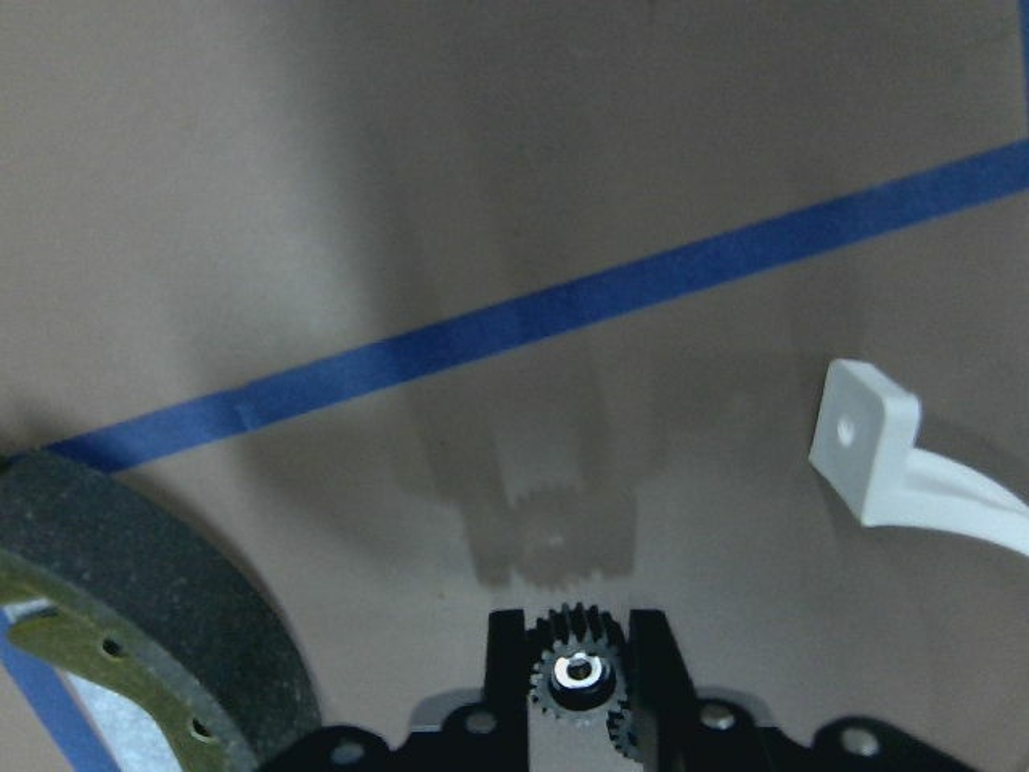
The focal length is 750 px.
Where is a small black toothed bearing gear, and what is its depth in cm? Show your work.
Location: (576, 682)
Edges: (534, 664), (623, 664)
Apparent size = 623 - 534 = 89 px
Actual size ~ 1.7 cm
Depth = focal length * actual size / apparent size = 750 * 1.7 / 89 = 14.3 cm
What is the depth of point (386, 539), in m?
0.17
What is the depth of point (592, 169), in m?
0.14
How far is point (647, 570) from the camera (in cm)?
17.2
